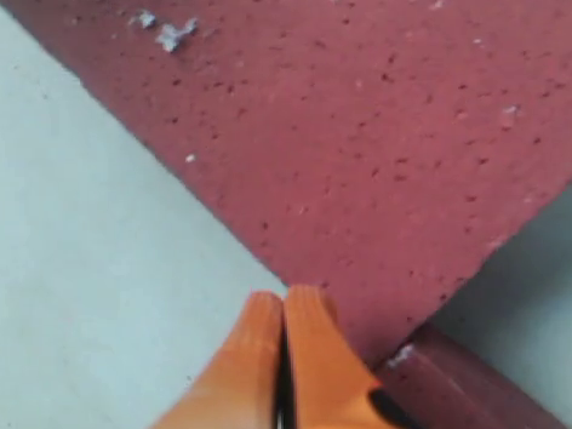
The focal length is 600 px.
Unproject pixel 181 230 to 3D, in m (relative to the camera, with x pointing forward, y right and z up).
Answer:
(0.217, -0.038, -0.006)

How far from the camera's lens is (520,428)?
0.497 ft

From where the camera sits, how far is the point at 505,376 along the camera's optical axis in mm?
190

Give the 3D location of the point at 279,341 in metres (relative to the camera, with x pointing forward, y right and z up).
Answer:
(0.098, -0.001, -0.020)

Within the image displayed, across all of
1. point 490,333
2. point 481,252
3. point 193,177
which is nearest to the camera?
point 481,252

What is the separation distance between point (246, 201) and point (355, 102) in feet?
0.13

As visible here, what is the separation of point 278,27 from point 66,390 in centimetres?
16.8

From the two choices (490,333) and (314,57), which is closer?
(314,57)

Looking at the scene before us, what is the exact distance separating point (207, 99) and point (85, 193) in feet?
0.30

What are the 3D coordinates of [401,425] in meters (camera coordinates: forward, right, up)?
(0.074, 0.014, -0.025)

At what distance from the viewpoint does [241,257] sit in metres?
0.21

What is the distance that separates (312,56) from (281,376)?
82mm

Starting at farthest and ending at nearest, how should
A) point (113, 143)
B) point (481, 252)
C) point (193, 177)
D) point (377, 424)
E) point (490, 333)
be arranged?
point (113, 143) > point (490, 333) > point (193, 177) > point (481, 252) > point (377, 424)

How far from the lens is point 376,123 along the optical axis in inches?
5.72

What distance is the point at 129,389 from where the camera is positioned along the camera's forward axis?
0.757 feet

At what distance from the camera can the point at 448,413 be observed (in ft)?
0.47

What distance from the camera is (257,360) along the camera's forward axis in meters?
0.09

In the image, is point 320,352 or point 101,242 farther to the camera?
point 101,242

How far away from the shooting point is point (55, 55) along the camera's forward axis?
169 mm

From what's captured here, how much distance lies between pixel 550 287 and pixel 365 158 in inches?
3.13

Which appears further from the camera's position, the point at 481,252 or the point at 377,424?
the point at 481,252

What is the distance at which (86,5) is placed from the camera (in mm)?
165

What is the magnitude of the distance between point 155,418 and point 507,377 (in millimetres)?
126
